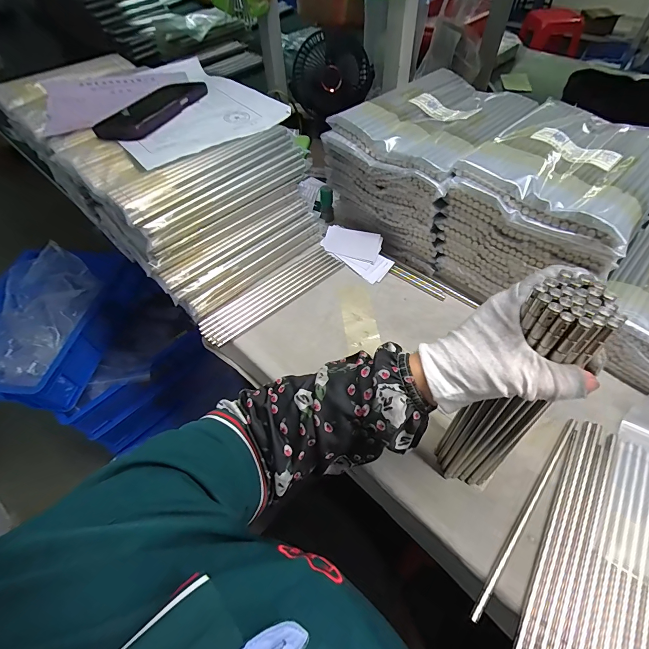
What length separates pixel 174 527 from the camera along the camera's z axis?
194 mm

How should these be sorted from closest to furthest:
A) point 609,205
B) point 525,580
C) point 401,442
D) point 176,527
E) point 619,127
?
point 176,527 → point 401,442 → point 525,580 → point 609,205 → point 619,127

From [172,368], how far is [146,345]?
93 mm

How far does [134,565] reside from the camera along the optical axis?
0.165 metres

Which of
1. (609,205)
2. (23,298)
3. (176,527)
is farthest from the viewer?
(23,298)

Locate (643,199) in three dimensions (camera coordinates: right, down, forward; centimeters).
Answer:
(32.5, -12.7, 35.3)

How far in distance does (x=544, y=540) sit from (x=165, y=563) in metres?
0.331

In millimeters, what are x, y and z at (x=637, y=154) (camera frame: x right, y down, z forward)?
(347, -189, 385)

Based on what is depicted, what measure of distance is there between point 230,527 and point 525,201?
40.4 cm

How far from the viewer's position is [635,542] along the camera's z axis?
0.319 meters

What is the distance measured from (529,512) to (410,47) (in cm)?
62.0

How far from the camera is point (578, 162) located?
39.4cm

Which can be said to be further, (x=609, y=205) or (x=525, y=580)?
(x=609, y=205)

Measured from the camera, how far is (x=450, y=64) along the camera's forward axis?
615 mm

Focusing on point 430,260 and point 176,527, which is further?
point 430,260

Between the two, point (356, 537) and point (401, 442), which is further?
point (356, 537)

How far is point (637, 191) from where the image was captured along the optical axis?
0.352 metres

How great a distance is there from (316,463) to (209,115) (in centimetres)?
45.9

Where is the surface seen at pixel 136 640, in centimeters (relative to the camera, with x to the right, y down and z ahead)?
(-7.3, 12.3, 13.5)

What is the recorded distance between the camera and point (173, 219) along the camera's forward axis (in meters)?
0.397

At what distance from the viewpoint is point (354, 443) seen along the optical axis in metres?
0.282

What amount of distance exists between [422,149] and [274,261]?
0.250m

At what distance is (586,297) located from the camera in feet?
0.680
